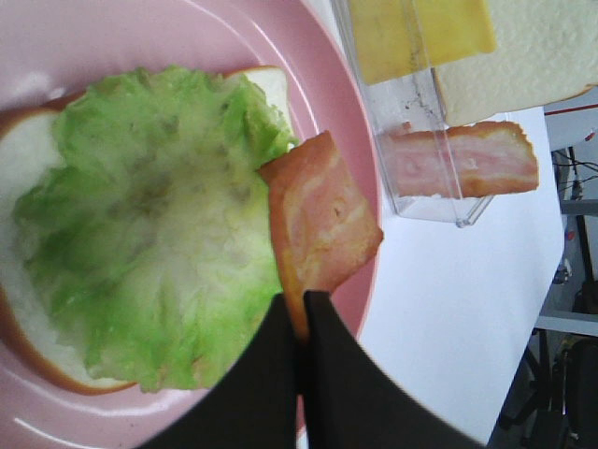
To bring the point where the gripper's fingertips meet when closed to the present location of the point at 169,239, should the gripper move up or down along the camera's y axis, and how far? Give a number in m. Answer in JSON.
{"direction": "up", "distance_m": 0.019}

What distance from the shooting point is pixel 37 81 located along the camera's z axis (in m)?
0.15

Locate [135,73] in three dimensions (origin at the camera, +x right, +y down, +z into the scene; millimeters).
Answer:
(-53, -42, 151)

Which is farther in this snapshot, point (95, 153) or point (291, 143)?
point (291, 143)

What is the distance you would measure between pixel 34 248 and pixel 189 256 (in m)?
0.05

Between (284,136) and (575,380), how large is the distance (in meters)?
2.55

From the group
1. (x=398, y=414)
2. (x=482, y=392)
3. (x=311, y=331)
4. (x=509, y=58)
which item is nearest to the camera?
(x=398, y=414)

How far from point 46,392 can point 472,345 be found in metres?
0.36

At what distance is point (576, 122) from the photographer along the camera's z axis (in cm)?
150.6

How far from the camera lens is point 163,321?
0.507ft

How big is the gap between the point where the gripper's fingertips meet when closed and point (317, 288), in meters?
0.01

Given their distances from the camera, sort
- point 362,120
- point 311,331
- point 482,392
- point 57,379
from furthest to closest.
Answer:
point 482,392 → point 362,120 → point 57,379 → point 311,331

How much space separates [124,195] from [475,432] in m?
0.39

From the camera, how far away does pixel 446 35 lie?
0.24 metres

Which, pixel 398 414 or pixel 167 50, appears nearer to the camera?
pixel 398 414

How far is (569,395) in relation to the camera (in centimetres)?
219.3

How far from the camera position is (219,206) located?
174 millimetres

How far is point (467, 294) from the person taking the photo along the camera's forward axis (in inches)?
15.99

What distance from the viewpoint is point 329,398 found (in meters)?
0.07

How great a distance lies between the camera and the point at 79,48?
160 millimetres

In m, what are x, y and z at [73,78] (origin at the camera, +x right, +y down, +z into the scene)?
(-0.076, -0.043, 0.158)

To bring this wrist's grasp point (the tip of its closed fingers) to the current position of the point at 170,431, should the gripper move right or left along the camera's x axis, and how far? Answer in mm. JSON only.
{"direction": "left", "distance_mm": 17}

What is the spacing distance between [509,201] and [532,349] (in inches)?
104.46

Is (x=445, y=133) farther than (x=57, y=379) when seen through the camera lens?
Yes

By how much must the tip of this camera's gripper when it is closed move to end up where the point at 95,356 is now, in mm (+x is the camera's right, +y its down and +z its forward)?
(-61, 14, 19)

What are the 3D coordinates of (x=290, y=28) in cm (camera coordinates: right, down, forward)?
(-0.3, -8.0, 21.1)

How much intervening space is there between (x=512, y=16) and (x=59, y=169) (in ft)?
1.00
